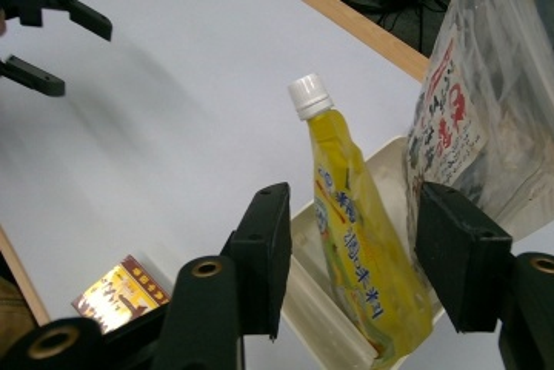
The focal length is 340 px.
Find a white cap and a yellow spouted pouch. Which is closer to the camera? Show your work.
White cap: pixel (310, 96), depth ≈ 18.0 cm
Yellow spouted pouch: pixel (357, 247), depth ≈ 20.9 cm
Depths: 18.0 < 20.9
Answer: white cap
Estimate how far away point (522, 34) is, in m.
0.13
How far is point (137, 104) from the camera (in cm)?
43.6
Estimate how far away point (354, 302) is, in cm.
23.1
